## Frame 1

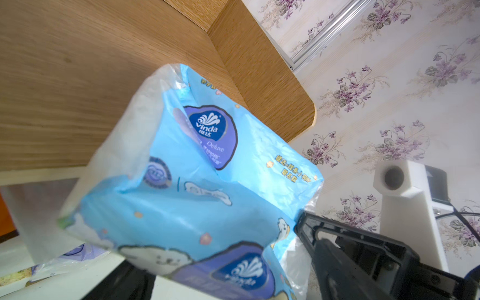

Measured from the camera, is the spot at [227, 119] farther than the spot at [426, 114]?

no

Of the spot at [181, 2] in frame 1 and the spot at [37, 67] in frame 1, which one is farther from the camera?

the spot at [181, 2] in frame 1

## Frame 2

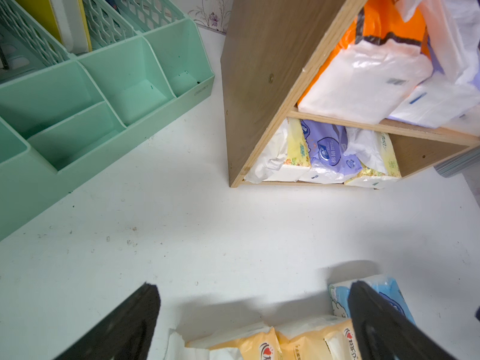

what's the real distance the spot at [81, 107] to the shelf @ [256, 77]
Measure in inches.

8.6in

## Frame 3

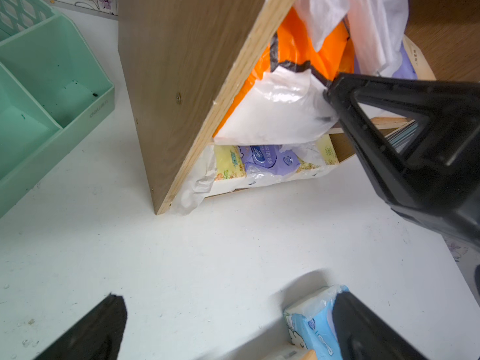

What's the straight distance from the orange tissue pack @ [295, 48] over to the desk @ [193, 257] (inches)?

9.6in

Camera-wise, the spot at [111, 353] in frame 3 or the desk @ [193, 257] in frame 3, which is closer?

the spot at [111, 353] in frame 3

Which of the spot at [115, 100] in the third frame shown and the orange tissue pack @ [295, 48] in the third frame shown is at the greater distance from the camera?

the spot at [115, 100] in the third frame shown

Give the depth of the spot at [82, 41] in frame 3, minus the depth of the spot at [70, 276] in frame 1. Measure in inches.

-1.8in

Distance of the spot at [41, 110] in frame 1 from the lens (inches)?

3.3in

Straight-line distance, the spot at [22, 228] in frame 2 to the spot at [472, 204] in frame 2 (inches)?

35.0in

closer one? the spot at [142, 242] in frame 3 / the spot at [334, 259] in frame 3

the spot at [142, 242] in frame 3

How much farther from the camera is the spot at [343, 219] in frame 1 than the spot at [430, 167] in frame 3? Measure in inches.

19.5in

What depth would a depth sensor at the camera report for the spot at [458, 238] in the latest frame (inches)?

4.5in

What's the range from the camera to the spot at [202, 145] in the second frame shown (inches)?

12.9in

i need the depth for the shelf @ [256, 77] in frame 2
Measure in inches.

8.4in

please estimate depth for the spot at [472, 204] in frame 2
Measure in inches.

19.3in

